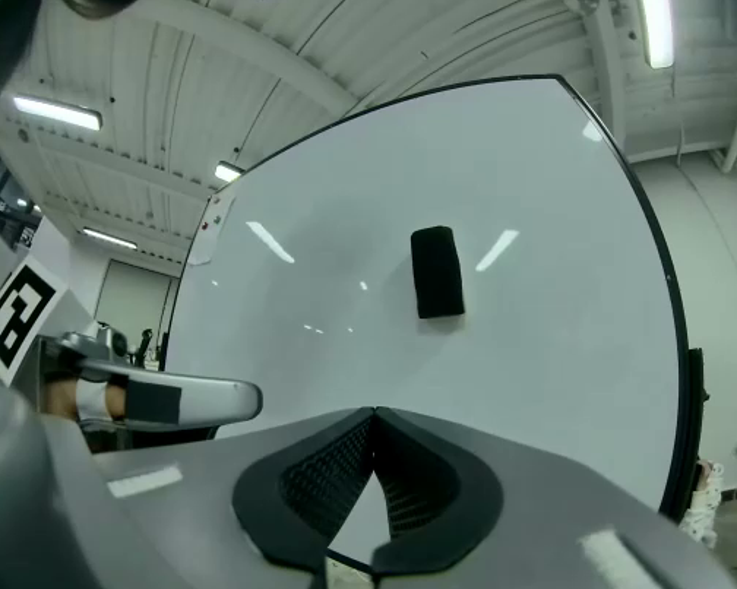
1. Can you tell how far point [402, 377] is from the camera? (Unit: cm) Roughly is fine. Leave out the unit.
25
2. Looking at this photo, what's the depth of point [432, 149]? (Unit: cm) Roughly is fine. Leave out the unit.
31
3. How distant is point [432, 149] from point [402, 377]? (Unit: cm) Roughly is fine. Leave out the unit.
34
